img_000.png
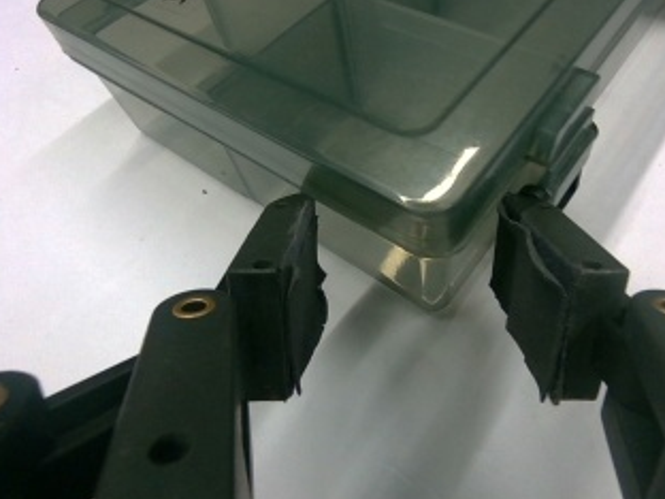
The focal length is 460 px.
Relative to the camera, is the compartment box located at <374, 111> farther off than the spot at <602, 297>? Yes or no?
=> Yes.
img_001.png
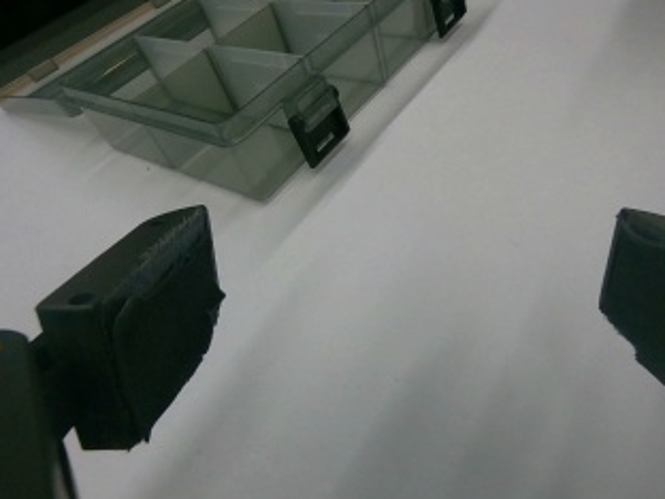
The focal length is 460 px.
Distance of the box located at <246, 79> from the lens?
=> Roughly 22 centimetres.
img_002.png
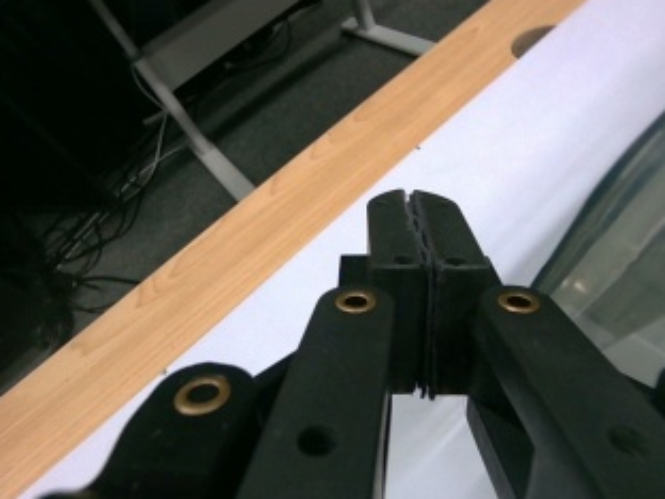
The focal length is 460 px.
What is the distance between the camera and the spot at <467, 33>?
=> About 39 centimetres from the camera.
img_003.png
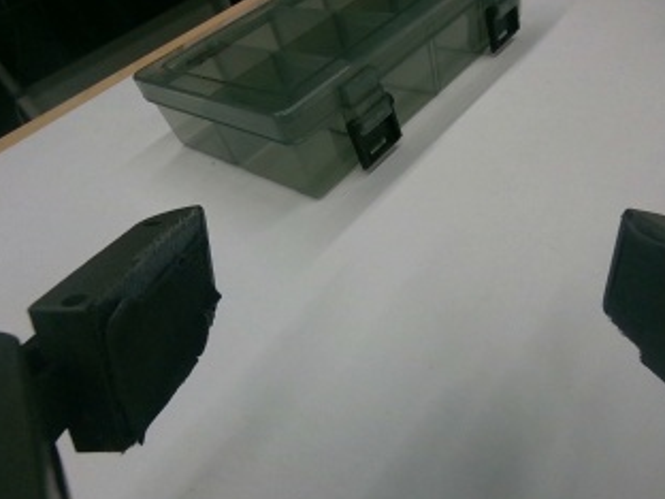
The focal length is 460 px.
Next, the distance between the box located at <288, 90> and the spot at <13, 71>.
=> It's about 165 centimetres.
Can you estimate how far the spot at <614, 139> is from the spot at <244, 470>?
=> Just about 19 centimetres.
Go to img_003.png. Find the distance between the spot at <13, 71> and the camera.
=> Maybe 148 centimetres.
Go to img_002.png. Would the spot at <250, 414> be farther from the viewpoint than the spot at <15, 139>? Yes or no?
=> No.
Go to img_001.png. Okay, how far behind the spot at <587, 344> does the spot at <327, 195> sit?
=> Just about 7 centimetres.
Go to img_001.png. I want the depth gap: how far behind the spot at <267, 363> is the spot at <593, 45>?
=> Close to 6 centimetres.
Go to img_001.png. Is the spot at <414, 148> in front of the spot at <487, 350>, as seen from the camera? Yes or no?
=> No.
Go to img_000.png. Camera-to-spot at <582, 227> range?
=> That's 12 centimetres.
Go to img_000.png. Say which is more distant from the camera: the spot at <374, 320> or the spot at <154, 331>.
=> The spot at <374, 320> is the farther one.
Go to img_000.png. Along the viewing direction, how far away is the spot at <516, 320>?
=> That's 8 centimetres.
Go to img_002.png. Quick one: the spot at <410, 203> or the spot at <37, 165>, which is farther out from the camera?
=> My answer is the spot at <37, 165>.
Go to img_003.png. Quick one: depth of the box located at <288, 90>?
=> 20 centimetres, roughly.
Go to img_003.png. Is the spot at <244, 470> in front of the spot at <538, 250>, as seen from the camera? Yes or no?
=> Yes.
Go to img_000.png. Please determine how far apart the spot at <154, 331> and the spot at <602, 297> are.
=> Somewhere around 6 centimetres.
